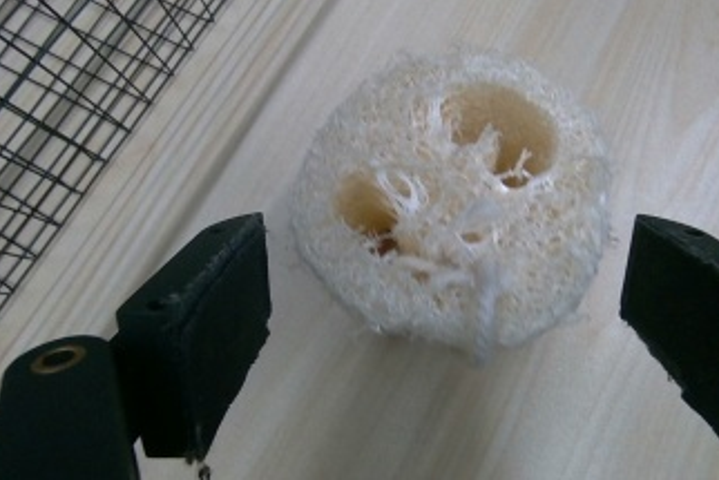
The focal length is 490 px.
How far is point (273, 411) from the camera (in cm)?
15.5
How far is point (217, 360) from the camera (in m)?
0.07
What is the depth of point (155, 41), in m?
0.19
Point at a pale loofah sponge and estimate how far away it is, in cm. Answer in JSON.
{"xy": [452, 217], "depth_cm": 8.9}
